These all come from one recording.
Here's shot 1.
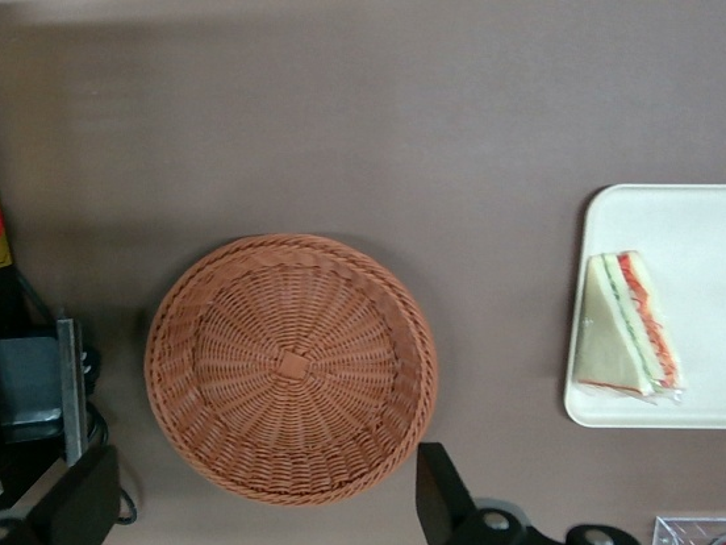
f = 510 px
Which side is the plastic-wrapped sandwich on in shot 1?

right

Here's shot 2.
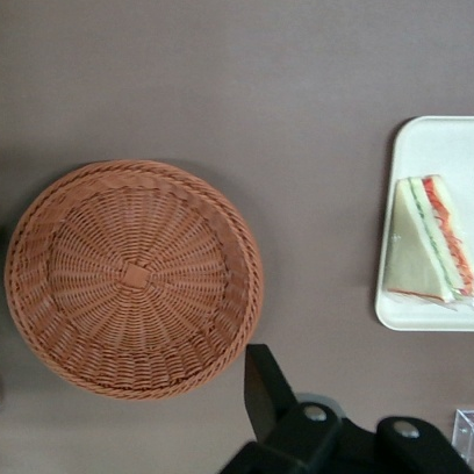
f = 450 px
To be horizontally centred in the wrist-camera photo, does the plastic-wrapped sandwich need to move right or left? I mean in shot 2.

left

